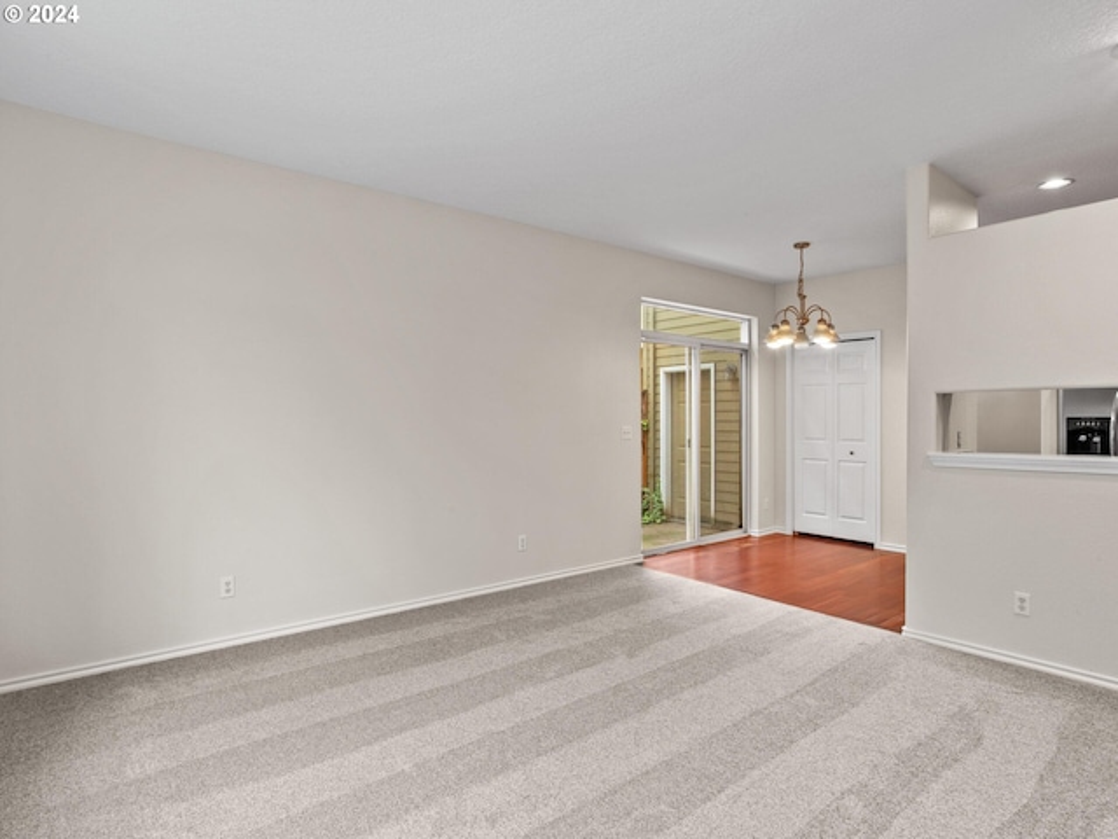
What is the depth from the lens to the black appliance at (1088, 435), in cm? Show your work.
Opposite edges: (1066, 435), (1109, 435)
Actual span across the line of sight ≈ 25.0 cm
Apparent span = 1109 − 1066 = 43 px
Focal length ≈ 630 px
Distance = focal length × actual span / apparent span = 630 × 25.0 / 43 = 366.3 cm
